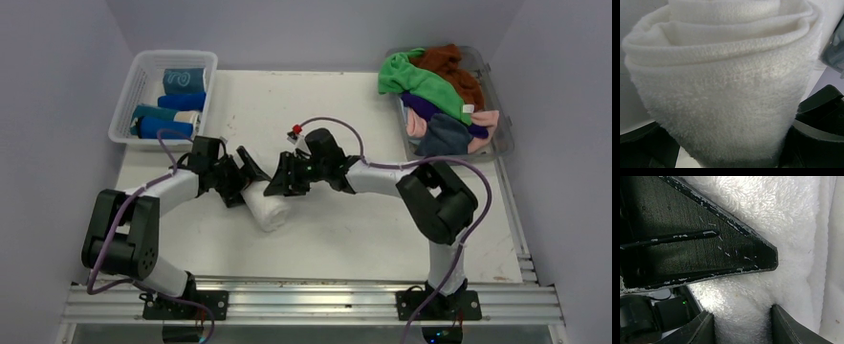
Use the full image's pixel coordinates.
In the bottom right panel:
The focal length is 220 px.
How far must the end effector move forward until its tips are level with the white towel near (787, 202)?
3.7 cm
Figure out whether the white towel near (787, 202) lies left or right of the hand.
Right
